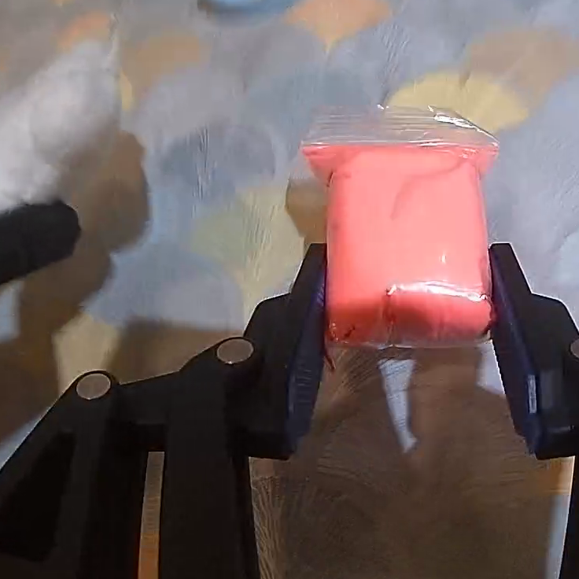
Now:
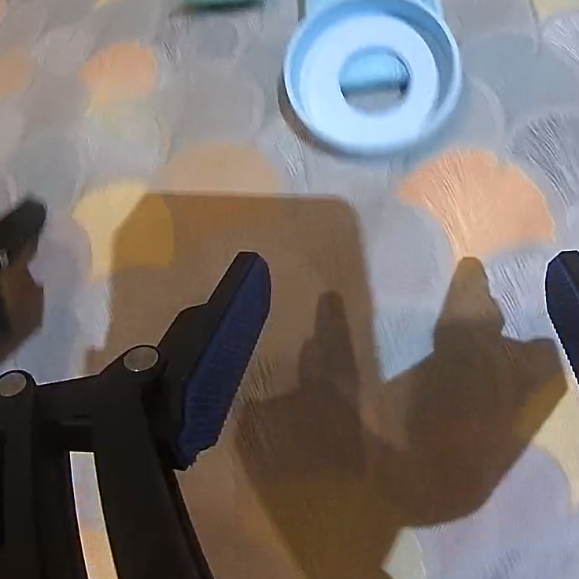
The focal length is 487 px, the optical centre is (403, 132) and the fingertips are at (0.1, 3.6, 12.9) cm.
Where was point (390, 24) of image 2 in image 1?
out of view
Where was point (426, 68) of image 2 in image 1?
out of view
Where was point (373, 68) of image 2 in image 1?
out of view
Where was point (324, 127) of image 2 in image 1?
out of view
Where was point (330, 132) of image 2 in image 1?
[233, 1]
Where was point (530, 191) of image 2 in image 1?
[375, 0]
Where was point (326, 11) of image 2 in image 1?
out of view
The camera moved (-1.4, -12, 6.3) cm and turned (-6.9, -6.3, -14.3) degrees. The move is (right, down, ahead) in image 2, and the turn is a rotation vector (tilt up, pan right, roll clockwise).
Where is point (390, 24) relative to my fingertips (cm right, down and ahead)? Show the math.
Match in image 1: out of view, so can't triangulate
Depth ≈ 19.8 cm
Right of the camera = (x - centre x) * depth / focal length = (390 - 403) * 19.8 / 487 = -0.5 cm
Down from the camera = (y - centre y) * depth / focal length = (24 - 132) * 19.8 / 487 = -4.4 cm
From the fingertips = (right, down, depth) - fingertips = (-0.5, -4.4, 19.8) - (0.1, 3.6, 12.9) = (-0.6, -8.0, 6.9) cm
Is that point where the fingertips would close? no
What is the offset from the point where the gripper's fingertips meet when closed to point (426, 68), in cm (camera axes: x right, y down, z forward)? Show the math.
Match in image 1: out of view, so can't triangulate
Depth ≈ 19.5 cm
Right of the camera = (x - centre x) * depth / focal length = (426 - 403) * 19.5 / 487 = 0.9 cm
Down from the camera = (y - centre y) * depth / focal length = (68 - 132) * 19.5 / 487 = -2.6 cm
From the fingertips = (right, down, depth) - fingertips = (0.9, -2.6, 19.5) - (0.1, 3.6, 12.9) = (0.8, -6.2, 6.6) cm
Is that point where the fingertips would close? no
